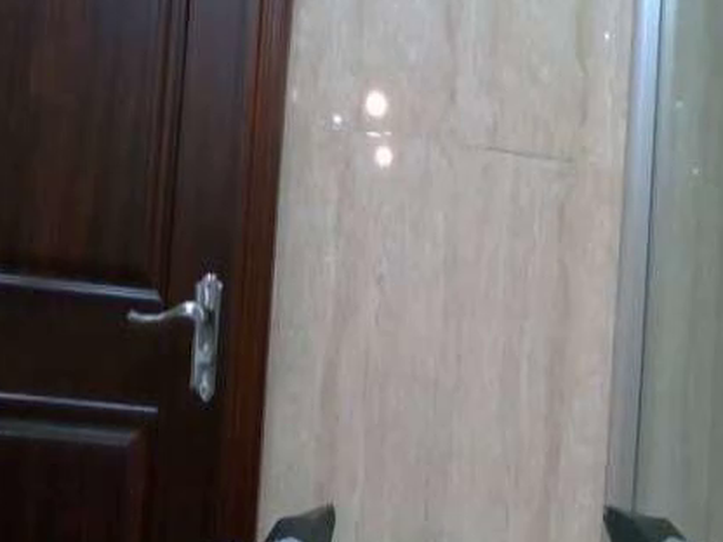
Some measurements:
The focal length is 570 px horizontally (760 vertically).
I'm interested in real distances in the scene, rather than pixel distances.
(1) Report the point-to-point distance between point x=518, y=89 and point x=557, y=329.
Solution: 11.5 inches
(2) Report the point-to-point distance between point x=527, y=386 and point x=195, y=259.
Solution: 22.3 inches
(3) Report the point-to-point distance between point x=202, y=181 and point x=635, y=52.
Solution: 28.6 inches
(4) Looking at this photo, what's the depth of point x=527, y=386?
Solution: 33.3 inches
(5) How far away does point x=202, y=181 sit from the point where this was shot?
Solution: 39.0 inches
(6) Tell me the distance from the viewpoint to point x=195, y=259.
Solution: 38.6 inches
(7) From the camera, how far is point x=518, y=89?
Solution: 34.7 inches
